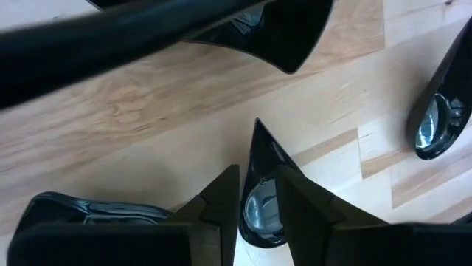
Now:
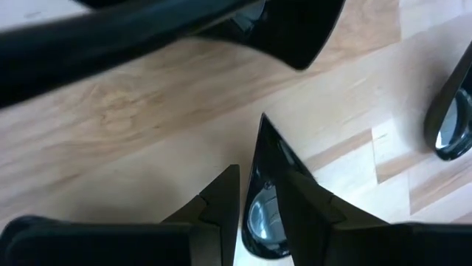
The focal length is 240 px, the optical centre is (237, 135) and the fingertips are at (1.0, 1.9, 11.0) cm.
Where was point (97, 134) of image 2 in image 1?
[109, 124]
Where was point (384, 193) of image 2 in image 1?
[368, 188]
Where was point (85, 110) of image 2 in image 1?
[99, 102]
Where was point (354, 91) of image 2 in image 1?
[341, 93]
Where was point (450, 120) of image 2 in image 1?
[428, 122]
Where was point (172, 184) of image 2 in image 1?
[175, 173]
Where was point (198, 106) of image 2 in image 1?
[200, 101]
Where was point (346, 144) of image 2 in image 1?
[334, 141]
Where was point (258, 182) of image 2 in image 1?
[254, 179]
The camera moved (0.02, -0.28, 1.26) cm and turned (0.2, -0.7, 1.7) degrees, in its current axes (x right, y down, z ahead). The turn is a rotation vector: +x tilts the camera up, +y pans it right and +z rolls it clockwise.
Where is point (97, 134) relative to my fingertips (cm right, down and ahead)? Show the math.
In image 1: (109, 124)
Lens distortion: small
Without the rotation = (109, 124) rotated by (-0.2, 0.7, -1.7) degrees = (113, 129)
Shift in x = 113 - 97 = 16 px
Pixels from centre = 113 - 237 = -124 px
Depth = (focal length × move right - pixels from centre × move ahead) / shift = (240 × 0.02 - (-124) × 1.26) / 16 = (4.8 - (-156.24)) / 16 = 161.04 / 16 = 10.1 cm
Right of the camera = (x - centre x) × depth / focal length = (97 - 237) × 10.1 / 240 = -5.9 cm
Down from the camera = (y - centre y) × depth / focal length = (134 - 135) × 10.1 / 240 = 0.0 cm
Offset = (right, down, depth) - fingertips = (-5.9, 0.0, 10.1) - (1.0, 1.9, 11.0) = (-6.9, -1.9, -0.9) cm
Between the fingers? no
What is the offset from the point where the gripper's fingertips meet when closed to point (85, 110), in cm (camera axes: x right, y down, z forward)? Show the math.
In image 1: (99, 102)
Lens distortion: small
Without the rotation = (99, 102) rotated by (-0.2, 0.7, -1.7) degrees = (102, 107)
Shift in x = 102 - 85 = 17 px
Pixels from centre = 102 - 237 = -135 px
Depth = (focal length × move right - pixels from centre × move ahead) / shift = (240 × 0.02 - (-135) × 1.26) / 17 = (4.8 - (-170.1)) / 17 = 174.9 / 17 = 10.3 cm
Right of the camera = (x - centre x) × depth / focal length = (85 - 237) × 10.3 / 240 = -6.5 cm
Down from the camera = (y - centre y) × depth / focal length = (110 - 135) × 10.3 / 240 = -1.1 cm
Offset = (right, down, depth) - fingertips = (-6.5, -1.1, 10.3) - (1.0, 1.9, 11.0) = (-7.5, -3.0, -0.7) cm
Between the fingers? no
